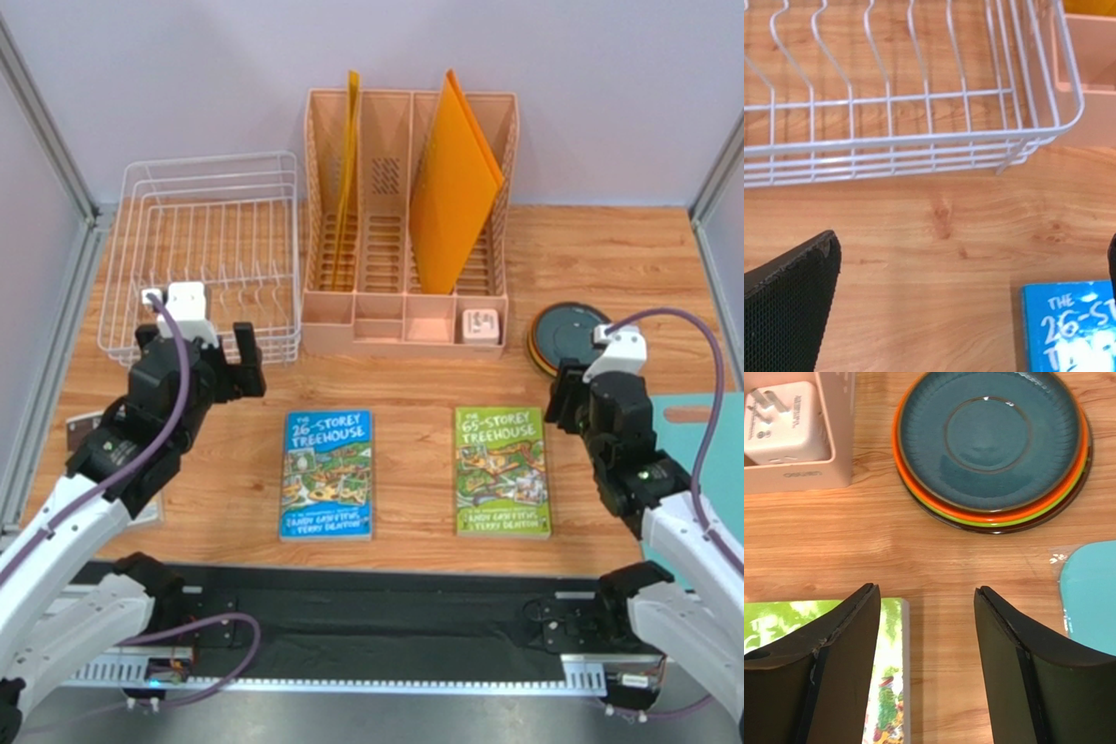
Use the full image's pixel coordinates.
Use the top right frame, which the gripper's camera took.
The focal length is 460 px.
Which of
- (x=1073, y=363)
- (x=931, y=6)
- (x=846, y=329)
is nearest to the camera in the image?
(x=1073, y=363)

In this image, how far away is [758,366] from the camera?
9.7 cm

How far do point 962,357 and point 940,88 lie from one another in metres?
0.220

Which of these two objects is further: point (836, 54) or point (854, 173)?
point (836, 54)

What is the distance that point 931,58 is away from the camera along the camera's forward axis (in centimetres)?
41.3

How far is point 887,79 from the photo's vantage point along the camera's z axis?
1.324 ft

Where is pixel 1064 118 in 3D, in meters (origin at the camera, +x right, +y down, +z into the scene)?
(0.101, -0.051, 0.339)

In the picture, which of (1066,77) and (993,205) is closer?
(1066,77)

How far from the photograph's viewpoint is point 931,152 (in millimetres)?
326

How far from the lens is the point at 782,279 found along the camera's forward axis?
107 millimetres

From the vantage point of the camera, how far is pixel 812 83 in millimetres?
403

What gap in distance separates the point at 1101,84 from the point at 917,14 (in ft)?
0.591

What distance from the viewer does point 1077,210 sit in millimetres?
369

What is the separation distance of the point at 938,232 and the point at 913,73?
0.144 m

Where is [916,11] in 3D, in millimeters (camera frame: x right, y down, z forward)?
(-12, -161, 429)

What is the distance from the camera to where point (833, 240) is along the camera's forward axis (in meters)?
0.147

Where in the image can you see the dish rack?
[802, 153]

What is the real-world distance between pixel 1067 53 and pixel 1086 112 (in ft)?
0.196
